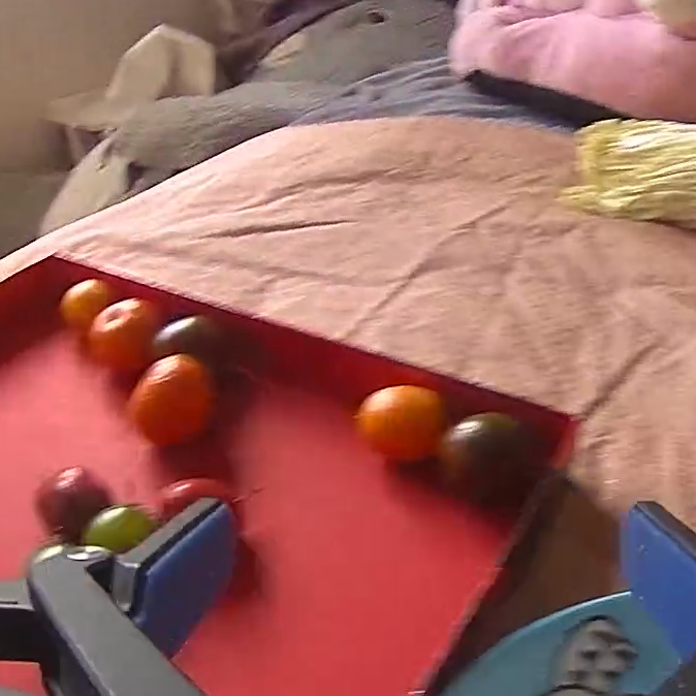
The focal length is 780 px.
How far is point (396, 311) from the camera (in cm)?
43.3
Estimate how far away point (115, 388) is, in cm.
37.2
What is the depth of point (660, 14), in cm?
55.8
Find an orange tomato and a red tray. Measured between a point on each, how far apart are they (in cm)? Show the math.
Orange tomato: pixel (175, 397), depth ≈ 32.1 cm
Red tray: pixel (365, 573), depth ≈ 27.8 cm
Difference in the image plane ≈ 10.6 cm
Depth difference = 32.1 - 27.8 = 4.3 cm
Distance = √(difference in the image plane² + depth difference²) = √(10.6² + 4.3²) = 11.4 cm
